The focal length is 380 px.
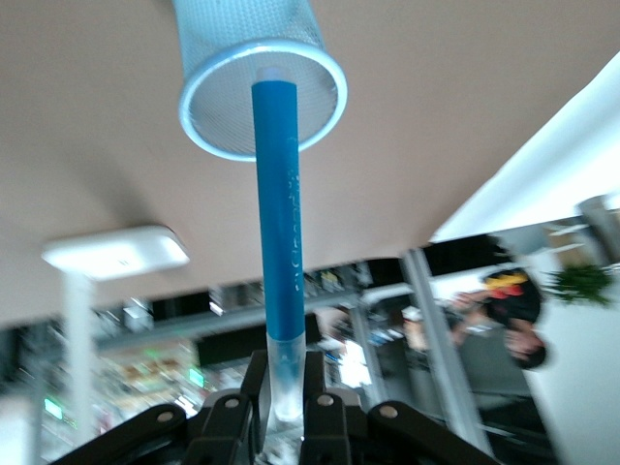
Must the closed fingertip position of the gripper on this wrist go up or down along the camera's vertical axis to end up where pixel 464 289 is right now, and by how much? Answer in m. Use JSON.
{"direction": "down", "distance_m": 0.202}

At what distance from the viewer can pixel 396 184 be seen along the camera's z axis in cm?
54.4

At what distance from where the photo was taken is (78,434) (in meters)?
0.441

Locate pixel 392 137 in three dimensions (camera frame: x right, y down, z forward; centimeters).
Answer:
(9.1, -11.0, 42.4)

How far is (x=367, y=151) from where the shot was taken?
1.450ft

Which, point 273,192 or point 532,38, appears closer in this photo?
point 273,192

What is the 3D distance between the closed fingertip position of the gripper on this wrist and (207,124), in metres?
0.137

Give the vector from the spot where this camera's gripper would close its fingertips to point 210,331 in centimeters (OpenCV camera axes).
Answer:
(-36.8, 30.5, 123.3)

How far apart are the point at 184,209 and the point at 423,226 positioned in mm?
472

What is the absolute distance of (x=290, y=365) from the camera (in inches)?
5.67

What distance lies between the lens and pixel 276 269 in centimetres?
13.5

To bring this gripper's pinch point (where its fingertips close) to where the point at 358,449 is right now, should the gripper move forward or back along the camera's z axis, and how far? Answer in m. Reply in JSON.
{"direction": "back", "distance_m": 0.057}

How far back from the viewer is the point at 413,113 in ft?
1.284

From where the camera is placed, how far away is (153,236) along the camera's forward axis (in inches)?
19.67

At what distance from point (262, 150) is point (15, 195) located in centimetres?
37.9

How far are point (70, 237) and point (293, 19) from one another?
0.449 m

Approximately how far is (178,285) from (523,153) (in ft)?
2.162

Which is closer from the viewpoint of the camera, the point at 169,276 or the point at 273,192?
the point at 273,192

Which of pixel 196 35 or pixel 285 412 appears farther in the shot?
pixel 196 35

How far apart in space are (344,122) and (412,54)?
9.2 cm

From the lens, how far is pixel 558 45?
342 millimetres

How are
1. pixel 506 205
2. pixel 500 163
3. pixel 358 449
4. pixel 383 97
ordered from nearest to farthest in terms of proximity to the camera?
pixel 358 449
pixel 383 97
pixel 500 163
pixel 506 205

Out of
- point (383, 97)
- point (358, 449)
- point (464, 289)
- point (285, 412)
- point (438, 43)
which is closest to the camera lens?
point (358, 449)

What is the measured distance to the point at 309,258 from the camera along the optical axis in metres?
0.780

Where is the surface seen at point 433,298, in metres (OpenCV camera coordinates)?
(0.275, 0.147, 0.850)

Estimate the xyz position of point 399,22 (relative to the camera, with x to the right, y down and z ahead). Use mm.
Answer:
(66, -160, 281)

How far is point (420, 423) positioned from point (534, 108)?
44.5 cm
